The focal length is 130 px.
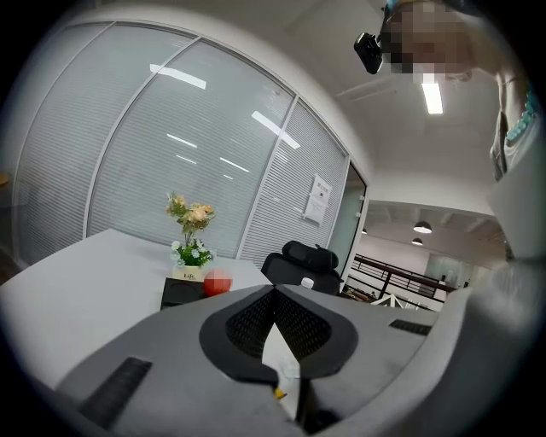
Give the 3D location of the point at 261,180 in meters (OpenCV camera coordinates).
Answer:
(-0.099, -0.295, 0.966)

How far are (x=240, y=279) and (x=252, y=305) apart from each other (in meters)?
0.648

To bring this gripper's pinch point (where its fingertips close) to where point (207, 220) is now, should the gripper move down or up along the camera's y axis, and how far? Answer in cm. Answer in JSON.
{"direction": "up", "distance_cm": 4.5}

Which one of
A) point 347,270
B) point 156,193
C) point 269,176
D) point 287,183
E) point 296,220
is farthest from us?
point 347,270

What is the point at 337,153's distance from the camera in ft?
4.930

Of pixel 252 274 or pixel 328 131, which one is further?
pixel 328 131

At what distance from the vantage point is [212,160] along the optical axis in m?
0.767

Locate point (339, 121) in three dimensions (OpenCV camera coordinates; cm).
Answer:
(91.5, -135.9, 143.5)

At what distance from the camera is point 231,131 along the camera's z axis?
797 millimetres

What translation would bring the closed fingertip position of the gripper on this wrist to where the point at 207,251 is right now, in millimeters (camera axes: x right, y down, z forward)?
(-286, 83, 384)

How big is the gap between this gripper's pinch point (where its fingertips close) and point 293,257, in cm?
81.9

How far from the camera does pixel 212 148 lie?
0.753 metres

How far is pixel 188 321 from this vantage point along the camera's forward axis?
45 mm

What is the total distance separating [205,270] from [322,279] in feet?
2.244

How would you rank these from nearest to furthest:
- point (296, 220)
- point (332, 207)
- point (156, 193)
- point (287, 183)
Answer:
point (156, 193) < point (287, 183) < point (296, 220) < point (332, 207)

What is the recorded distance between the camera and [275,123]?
3.174 ft

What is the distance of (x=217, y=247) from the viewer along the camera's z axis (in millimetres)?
867

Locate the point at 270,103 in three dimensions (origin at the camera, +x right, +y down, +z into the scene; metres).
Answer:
(-0.031, -1.019, 0.916)

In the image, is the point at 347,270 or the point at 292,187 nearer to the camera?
the point at 292,187

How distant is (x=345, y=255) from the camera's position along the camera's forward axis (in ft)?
6.948

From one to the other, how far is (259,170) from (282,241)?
2.167 ft

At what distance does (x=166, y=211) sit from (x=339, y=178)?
1785 mm

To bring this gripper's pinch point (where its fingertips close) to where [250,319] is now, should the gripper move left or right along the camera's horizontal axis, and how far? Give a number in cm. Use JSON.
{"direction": "left", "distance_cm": 2.3}

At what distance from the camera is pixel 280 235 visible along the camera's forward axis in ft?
3.782

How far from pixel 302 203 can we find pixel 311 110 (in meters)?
1.056

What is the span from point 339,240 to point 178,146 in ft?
8.471
